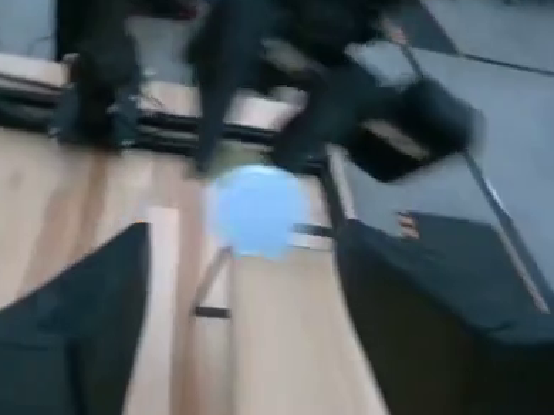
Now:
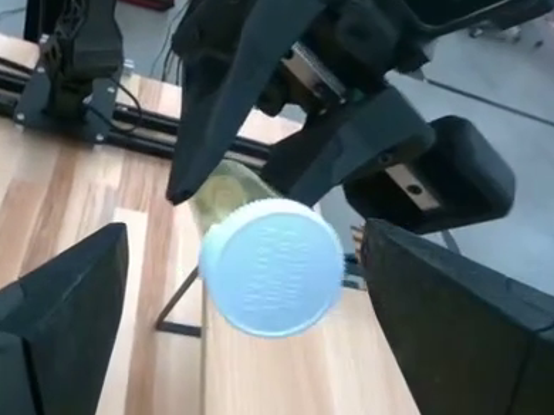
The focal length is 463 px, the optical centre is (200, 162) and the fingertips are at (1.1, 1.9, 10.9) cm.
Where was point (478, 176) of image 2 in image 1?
[438, 121]
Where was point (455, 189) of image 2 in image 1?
[428, 135]
